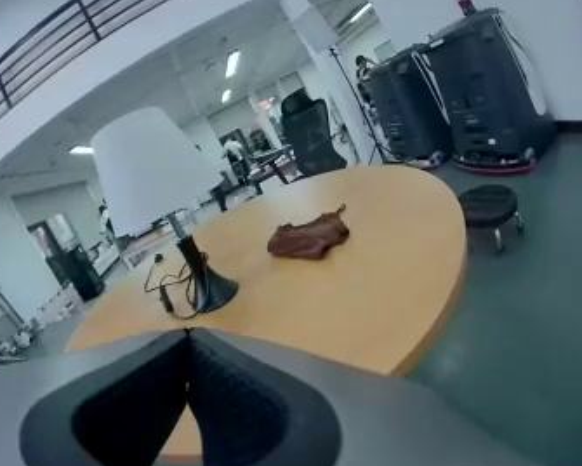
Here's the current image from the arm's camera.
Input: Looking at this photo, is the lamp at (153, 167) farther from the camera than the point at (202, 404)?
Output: yes
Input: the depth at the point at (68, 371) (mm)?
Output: 53
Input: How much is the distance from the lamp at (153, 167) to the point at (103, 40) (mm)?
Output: 3094
